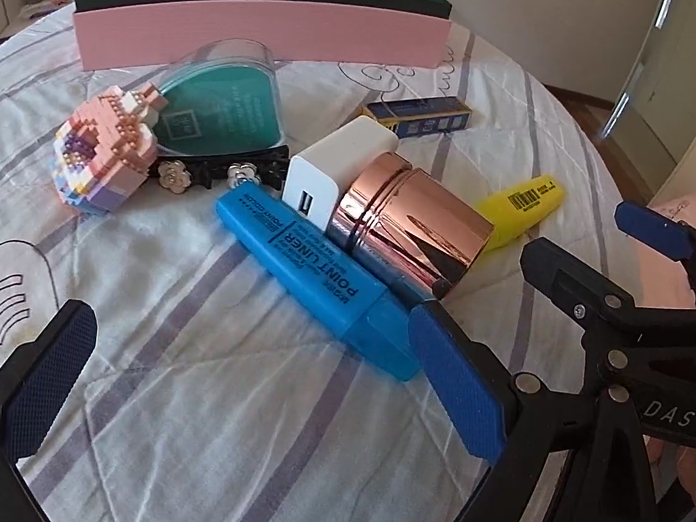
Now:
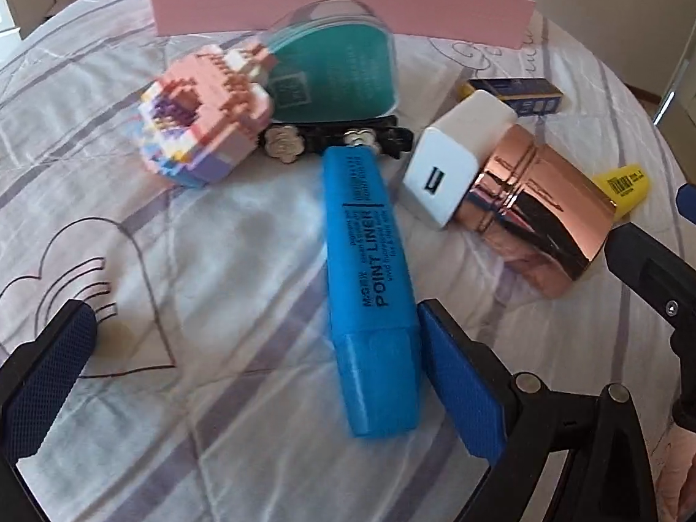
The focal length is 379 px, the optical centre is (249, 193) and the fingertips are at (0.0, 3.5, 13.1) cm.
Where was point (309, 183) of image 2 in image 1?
[196, 209]
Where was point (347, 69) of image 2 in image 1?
[232, 107]
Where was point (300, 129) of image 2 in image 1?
[187, 164]
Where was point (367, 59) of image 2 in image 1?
[251, 98]
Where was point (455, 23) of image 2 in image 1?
[368, 47]
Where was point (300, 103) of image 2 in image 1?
[192, 137]
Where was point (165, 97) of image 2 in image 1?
[74, 135]
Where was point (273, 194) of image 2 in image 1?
[164, 220]
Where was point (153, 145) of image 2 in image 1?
[62, 178]
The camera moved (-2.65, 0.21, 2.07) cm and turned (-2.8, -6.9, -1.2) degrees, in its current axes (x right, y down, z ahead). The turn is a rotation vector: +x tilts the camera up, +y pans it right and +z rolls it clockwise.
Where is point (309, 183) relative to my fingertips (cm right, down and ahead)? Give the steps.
Match in image 1: (196, 209)
Lens distortion: small
Corrected for the turn = (196, 209) rotated by (2.8, 6.9, 1.2) degrees = (242, 190)
Parallax in x = 242 - 309 = -67 px
Pixels from centre = 242 - 249 = -7 px
Depth = (focal length × move right - pixels from centre × move ahead) / parallax = (379 × (-2.65) - (-7) × 2.07) / (-67) = (-1004.35 - (-14.49)) / (-67) = -989.86 / (-67) = 14.8 cm
Right of the camera = (x - centre x) × depth / focal length = (309 - 249) × 14.8 / 379 = 2.3 cm
Down from the camera = (y - centre y) × depth / focal length = (183 - 193) × 14.8 / 379 = -0.4 cm
Offset = (right, down, depth) - fingertips = (2.3, -0.4, 14.8) - (0.0, 3.5, 13.1) = (2.3, -3.9, 1.7) cm
Between the fingers? no
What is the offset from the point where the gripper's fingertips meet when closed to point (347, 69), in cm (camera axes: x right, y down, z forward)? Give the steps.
Match in image 1: (232, 107)
Lens distortion: too large to triangulate
Depth by eye ≈ 14.4 cm
Right of the camera ≈ 4.0 cm
Down from the camera ≈ -5.0 cm
Offset = (right, down, depth) - fingertips = (4.0, -5.0, 14.4) - (0.0, 3.5, 13.1) = (4.0, -8.5, 1.3) cm
Between the fingers? no
